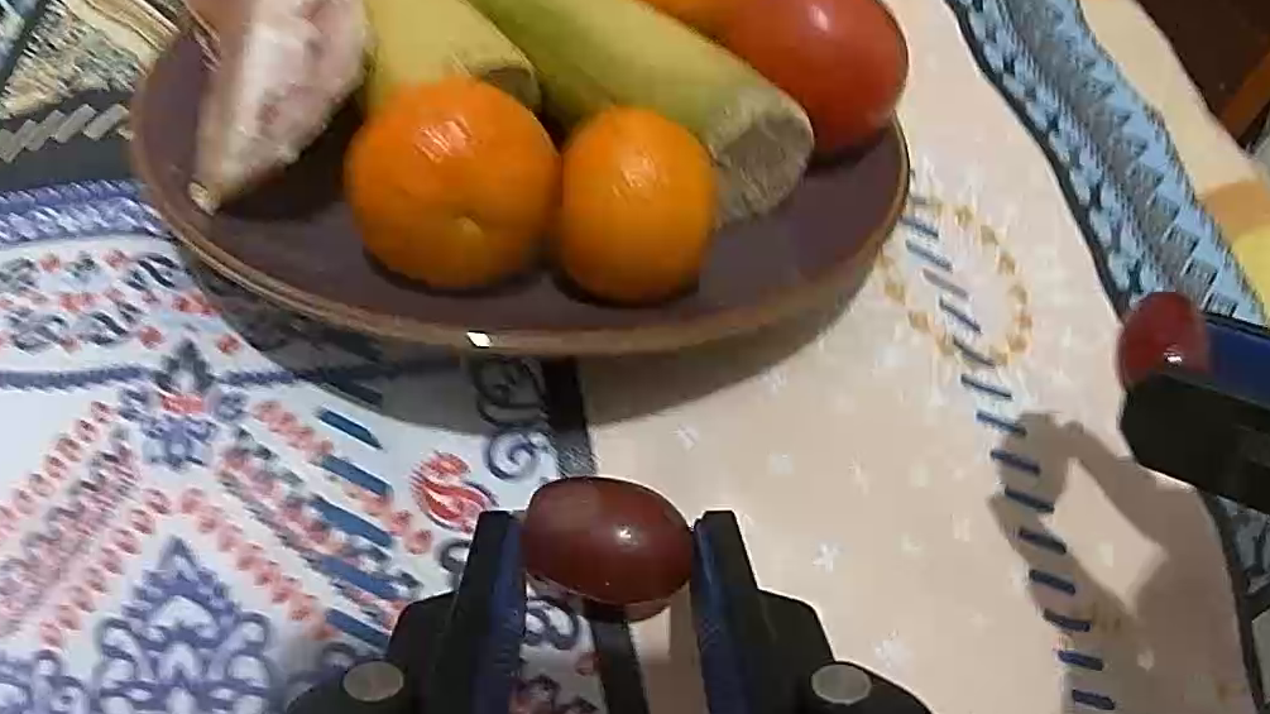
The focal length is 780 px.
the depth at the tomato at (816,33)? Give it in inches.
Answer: 6.5 inches
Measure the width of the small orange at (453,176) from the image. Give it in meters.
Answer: 0.037 meters
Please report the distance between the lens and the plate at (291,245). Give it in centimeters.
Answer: 13.9 centimeters
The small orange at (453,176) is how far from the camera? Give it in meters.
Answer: 0.123 meters
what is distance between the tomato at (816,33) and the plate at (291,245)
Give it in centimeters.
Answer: 12.2 centimeters
